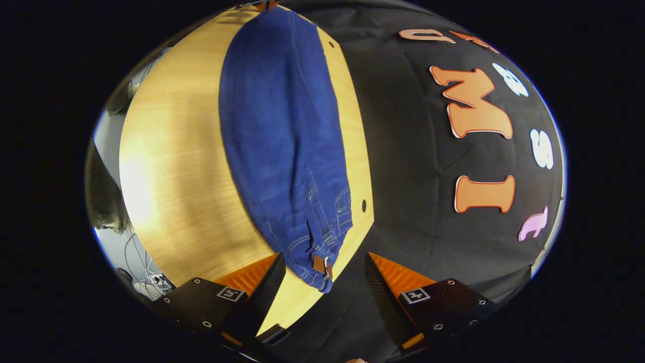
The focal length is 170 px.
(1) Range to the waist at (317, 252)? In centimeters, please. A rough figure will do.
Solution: 28 centimeters.
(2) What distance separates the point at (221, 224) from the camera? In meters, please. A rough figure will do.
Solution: 0.15 meters.
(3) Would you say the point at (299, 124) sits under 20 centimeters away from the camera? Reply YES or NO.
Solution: NO.
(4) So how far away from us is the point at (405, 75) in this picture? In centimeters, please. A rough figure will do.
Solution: 46 centimeters.
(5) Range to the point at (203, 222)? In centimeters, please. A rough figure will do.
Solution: 13 centimeters.
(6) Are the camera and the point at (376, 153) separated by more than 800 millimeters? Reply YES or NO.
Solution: NO.
